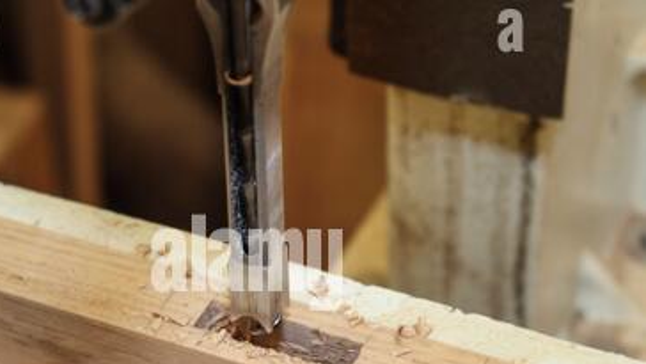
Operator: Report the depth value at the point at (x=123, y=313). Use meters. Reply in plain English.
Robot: From the viewpoint of this photo, the point at (x=123, y=313) is 0.550 metres away.
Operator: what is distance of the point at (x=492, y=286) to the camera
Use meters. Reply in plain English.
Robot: The point at (x=492, y=286) is at a depth of 0.716 metres.
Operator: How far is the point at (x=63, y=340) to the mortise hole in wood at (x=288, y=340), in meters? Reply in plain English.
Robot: Between the point at (x=63, y=340) and the mortise hole in wood at (x=288, y=340), the distance is 0.063 metres.
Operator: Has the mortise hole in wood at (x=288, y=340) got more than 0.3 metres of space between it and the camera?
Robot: Yes.
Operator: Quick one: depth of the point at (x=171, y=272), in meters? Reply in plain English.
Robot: In camera coordinates, the point at (x=171, y=272) has a depth of 0.567 metres.
